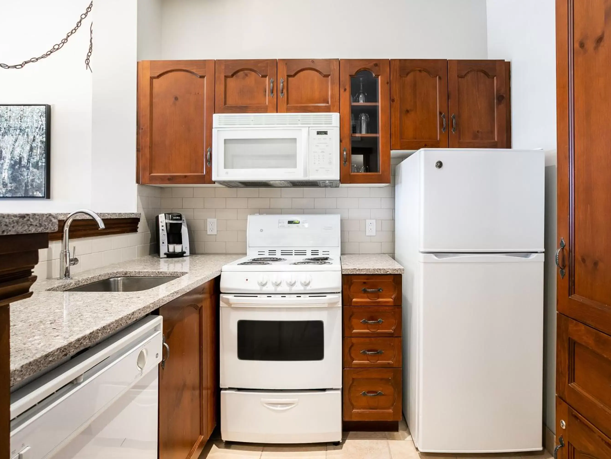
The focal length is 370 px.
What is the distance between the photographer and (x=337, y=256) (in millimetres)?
2448

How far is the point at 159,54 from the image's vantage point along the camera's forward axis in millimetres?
2706

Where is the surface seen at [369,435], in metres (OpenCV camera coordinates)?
(0.36, 1.15, 2.03)

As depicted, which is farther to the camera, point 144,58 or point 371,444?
point 144,58

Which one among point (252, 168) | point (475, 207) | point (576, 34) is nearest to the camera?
point (576, 34)

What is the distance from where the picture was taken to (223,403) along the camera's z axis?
1.96 m

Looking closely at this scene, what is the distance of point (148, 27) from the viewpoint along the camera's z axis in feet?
8.20

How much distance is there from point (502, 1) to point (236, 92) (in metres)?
1.80

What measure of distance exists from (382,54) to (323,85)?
0.68 meters

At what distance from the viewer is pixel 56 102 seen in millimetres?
2511

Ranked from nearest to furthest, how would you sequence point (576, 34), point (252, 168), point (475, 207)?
point (576, 34) → point (475, 207) → point (252, 168)

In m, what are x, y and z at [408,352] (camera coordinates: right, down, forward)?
(0.58, 0.69, 2.05)

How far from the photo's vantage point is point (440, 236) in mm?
1790

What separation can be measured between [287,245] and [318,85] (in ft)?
3.46

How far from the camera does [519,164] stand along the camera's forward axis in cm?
177

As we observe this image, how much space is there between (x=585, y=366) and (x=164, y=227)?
2265 millimetres

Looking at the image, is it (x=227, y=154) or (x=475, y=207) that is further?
(x=227, y=154)

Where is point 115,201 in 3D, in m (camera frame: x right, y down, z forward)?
(-1.21, -0.18, 2.38)

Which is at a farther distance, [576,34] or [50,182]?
[50,182]

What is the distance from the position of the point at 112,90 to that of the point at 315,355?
205 cm

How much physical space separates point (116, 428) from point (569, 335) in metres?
1.34

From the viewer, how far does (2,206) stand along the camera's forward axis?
2.54 metres

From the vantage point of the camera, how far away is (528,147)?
2.05 m
